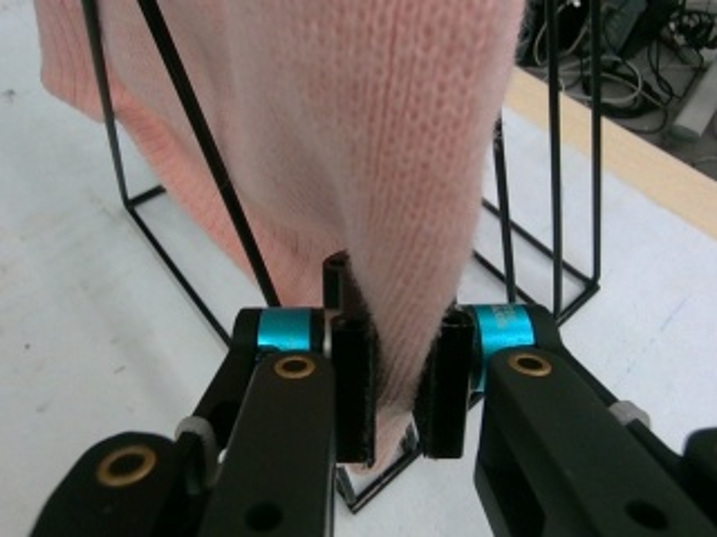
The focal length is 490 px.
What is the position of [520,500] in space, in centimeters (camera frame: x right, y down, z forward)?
(2.4, 3.4, 7.2)

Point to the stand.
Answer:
(207, 146)

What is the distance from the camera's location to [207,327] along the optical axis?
8.59 inches

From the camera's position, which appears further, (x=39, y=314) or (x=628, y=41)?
(x=628, y=41)

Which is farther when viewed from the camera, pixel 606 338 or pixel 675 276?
pixel 675 276

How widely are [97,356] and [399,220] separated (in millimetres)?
185

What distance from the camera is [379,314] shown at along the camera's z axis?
0.085 m

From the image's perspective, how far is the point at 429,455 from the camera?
92mm

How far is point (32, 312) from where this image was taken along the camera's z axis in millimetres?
215

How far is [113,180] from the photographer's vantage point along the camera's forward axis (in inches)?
10.42

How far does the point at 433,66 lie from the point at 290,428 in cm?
4.9

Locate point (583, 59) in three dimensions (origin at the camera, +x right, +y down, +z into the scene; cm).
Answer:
(65.4, -61.1, 145.0)

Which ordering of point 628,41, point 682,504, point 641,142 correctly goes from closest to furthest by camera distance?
point 682,504
point 641,142
point 628,41

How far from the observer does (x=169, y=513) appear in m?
0.052

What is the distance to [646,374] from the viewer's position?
0.224 m

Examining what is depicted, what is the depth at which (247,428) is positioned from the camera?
0.195 ft

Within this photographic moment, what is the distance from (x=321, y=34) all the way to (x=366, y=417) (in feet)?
0.203

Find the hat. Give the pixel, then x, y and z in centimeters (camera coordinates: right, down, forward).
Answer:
(384, 168), at (0.4, -1.4, 7.0)

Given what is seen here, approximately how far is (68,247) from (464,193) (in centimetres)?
23.2
